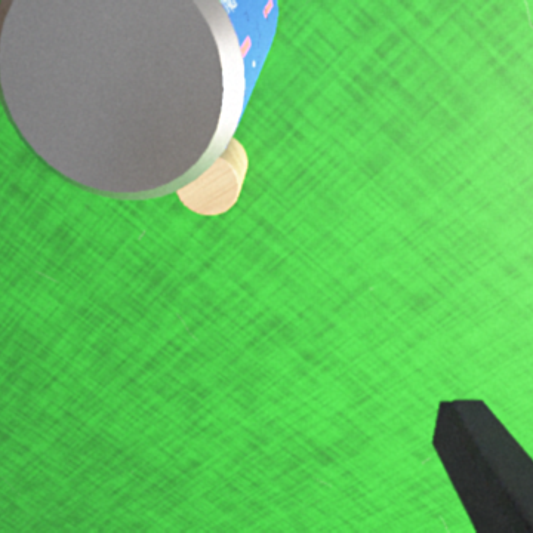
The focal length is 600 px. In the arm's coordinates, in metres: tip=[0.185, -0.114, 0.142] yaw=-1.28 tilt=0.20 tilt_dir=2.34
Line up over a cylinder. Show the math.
Cylinder: pixel (216, 182)
Where the gripper would land: (273, 147)
Error right in the picture ≈ -0.022 m
Error up in the picture ≈ -0.006 m
Picture right, in the arm's axes = (cos(yaw), sin(yaw)) = (cos(-1.28), sin(-1.28)) = (0.287, -0.958)
Picture up, in the arm's axes = (-sin(yaw), cos(yaw)) = (0.958, 0.287)
Move = error right × picture right + error up × picture up = -0.022 × (0.287, -0.958) + (-0.006) × (0.958, 0.287) = (-0.012, 0.019) m
Target = tip + move = (0.185, -0.114) + (-0.012, 0.019) = (0.173, -0.095) m
Length of the move = √((-0.012)² + 0.019²) = 0.022 m
Lined up before the move (within 0.02 m)? 0.022 ≥ 0.02, so no
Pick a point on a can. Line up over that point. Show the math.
Can: pixel (128, 86)
Where the gripper would land: (273, 147)
Error right in the picture ≈ -0.028 m
Error up in the picture ≈ 0.059 m
Picture right, in the arm's axes = (cos(yaw), sin(yaw)) = (cos(-1.28), sin(-1.28)) = (0.287, -0.958)
Picture up, in the arm's axes = (-sin(yaw), cos(yaw)) = (0.958, 0.287)
Move = error right × picture right + error up × picture up = -0.028 × (0.287, -0.958) + 0.059 × (0.958, 0.287) = (0.048, 0.044) m
Target = tip + move = (0.185, -0.114) + (0.048, 0.044) = (0.233, -0.070) m
Length of the move = √(0.048² + 0.044²) = 0.065 m
Lined up before the move (within 0.02 m)? 0.065 ≥ 0.02, so no
